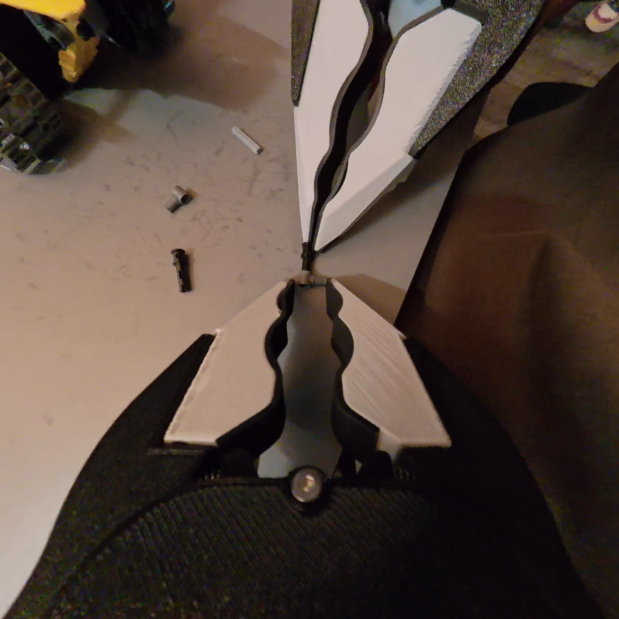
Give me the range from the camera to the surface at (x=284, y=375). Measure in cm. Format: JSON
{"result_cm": 14.4}

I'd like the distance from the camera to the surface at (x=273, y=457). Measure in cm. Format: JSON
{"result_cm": 13.4}

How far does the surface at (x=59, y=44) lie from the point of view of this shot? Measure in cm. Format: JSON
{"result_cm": 13.5}

